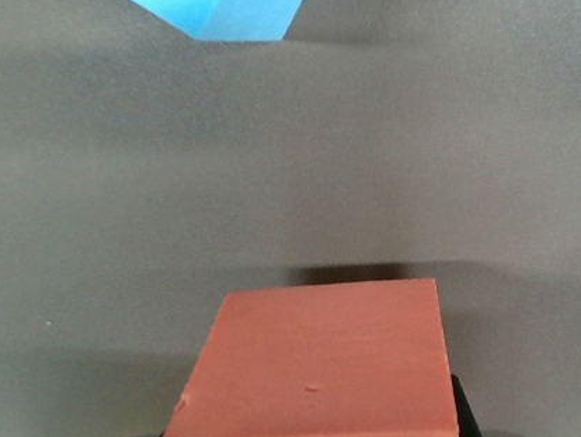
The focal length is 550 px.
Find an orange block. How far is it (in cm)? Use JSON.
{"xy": [312, 426], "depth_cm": 10.6}
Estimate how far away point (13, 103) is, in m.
0.181
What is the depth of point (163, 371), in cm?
20.3
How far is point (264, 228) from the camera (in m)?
0.182
